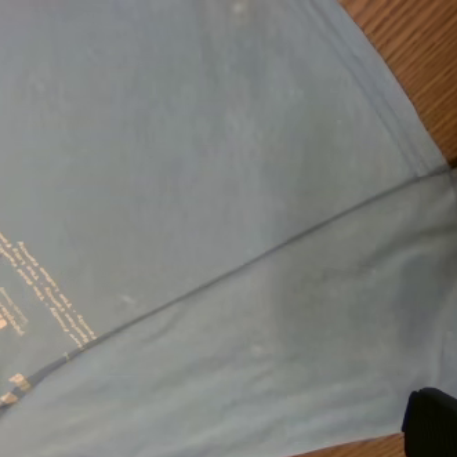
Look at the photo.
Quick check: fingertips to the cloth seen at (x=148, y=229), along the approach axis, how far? 7.4 inches
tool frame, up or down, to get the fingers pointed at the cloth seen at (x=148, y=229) down
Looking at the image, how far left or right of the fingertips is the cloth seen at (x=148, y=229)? 1.2 inches to the left
